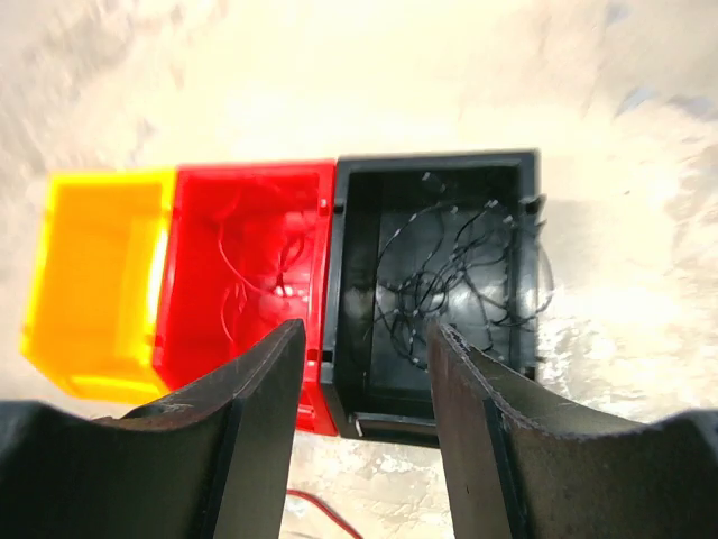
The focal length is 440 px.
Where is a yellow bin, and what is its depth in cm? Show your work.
Pixel: (88, 331)
Opposite edges: (93, 398), (102, 173)
Apparent size = √((102 - 93)² + (398 - 173)²) = 225 px
True size ≈ 17.9 cm
Depth = focal length × true size / apparent size = 440 × 17.9 / 225 = 35.0 cm
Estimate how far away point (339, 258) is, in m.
0.265
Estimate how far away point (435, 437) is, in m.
0.273
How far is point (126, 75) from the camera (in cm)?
44.8
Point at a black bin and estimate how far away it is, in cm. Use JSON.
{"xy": [434, 233], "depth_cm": 33.1}
